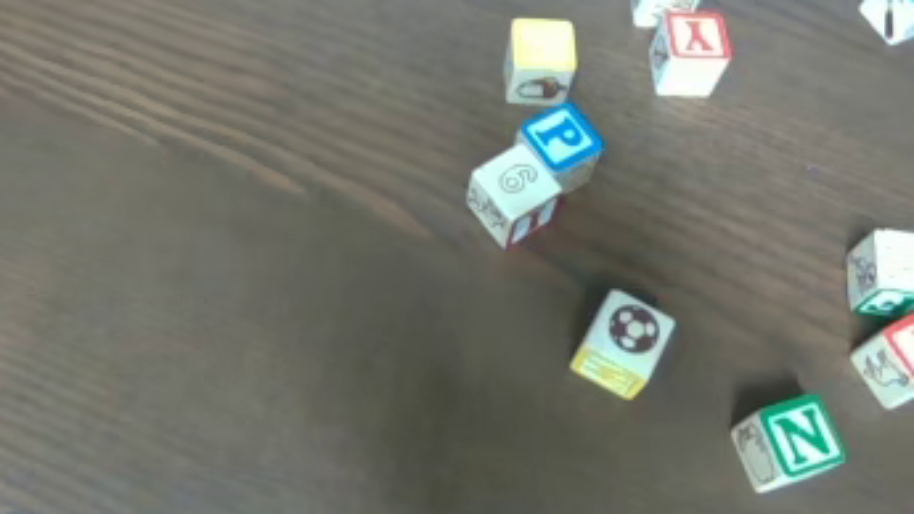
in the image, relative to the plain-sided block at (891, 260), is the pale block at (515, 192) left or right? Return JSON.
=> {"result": "left"}
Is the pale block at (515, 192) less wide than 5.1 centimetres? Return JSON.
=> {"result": true}
